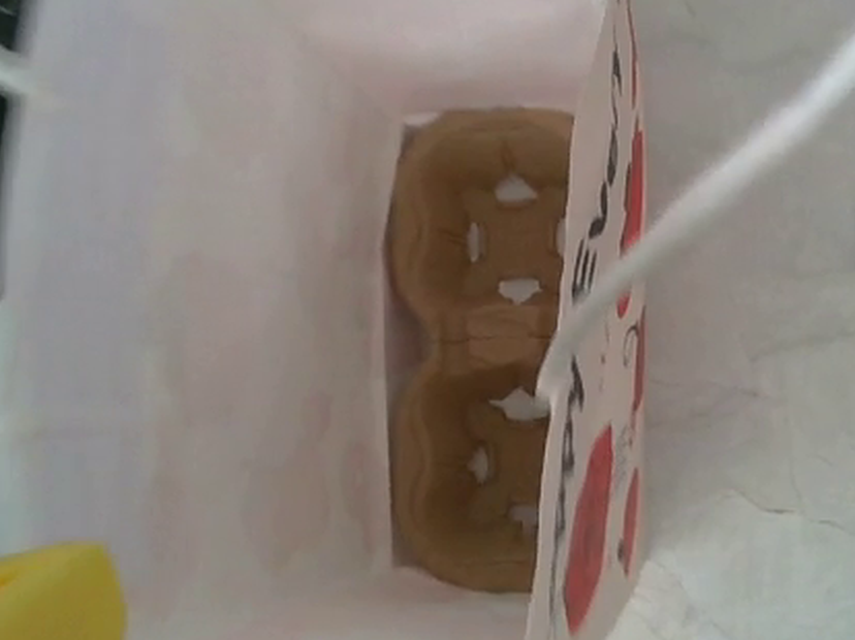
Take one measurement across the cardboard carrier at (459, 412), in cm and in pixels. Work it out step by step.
Physical size ≈ 21.9 cm
Edges: (446, 582), (485, 110)
Size in the image = √((485 − 446)² + (582 − 110)²) = 474 px
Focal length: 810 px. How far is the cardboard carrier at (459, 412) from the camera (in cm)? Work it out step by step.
Depth = focal length × physical size / size in the image = 810 × 21.9 / 474 = 37.4 cm
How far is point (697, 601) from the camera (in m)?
0.38
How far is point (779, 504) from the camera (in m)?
0.38
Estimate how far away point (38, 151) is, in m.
0.20
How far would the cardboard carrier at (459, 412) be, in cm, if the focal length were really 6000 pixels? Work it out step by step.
Depth = focal length × physical size / size in the image = 6000 × 21.9 / 474 = 277.2 cm
